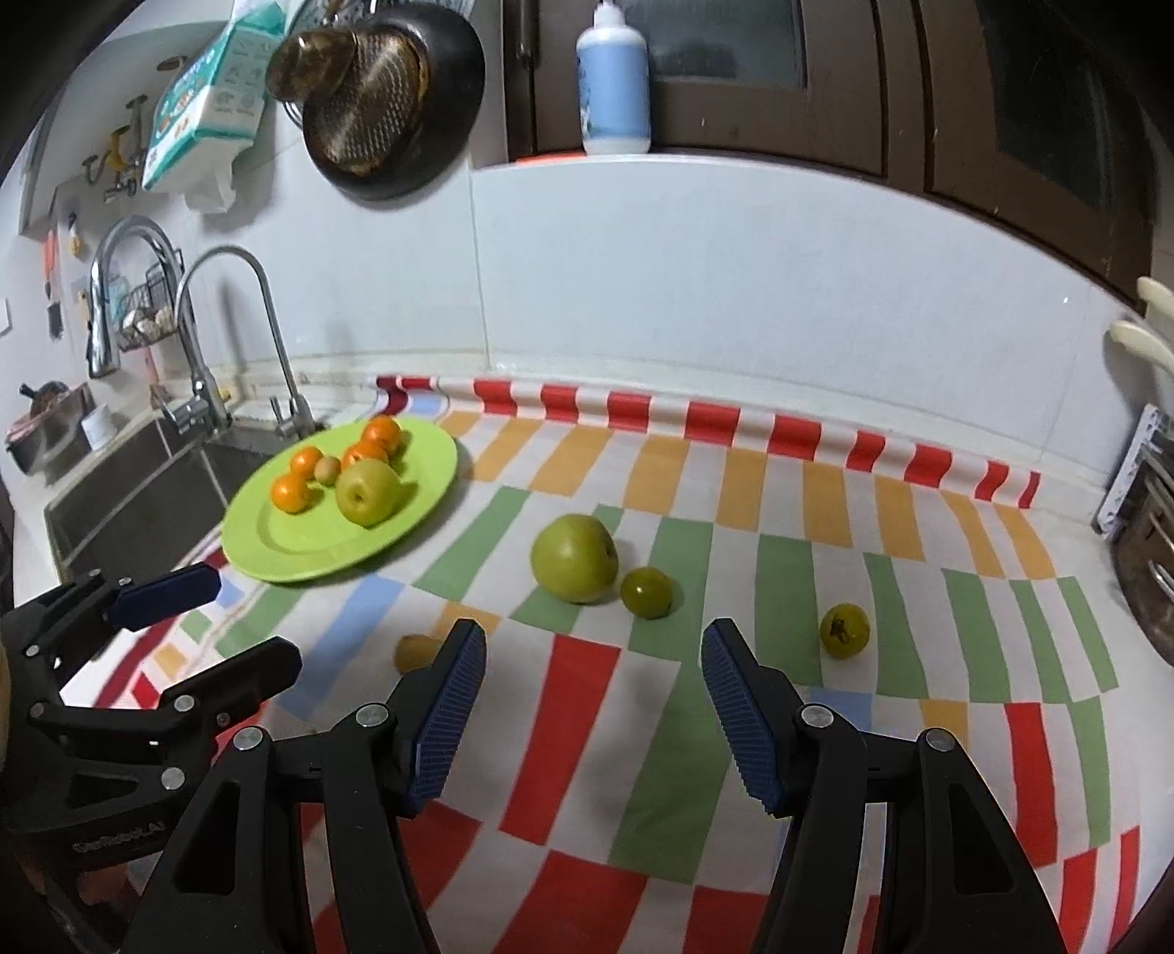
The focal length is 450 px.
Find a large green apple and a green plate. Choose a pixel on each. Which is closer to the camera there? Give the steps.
Large green apple: at (572, 555), depth ≈ 23.2 cm
Green plate: at (271, 544), depth ≈ 28.9 cm
Comparison: 23.2 < 28.9
Closer to the camera: large green apple
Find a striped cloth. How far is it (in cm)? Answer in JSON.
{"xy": [593, 820], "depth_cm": 15.8}
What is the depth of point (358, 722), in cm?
7.0
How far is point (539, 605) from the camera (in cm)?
25.7
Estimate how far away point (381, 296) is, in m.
0.43
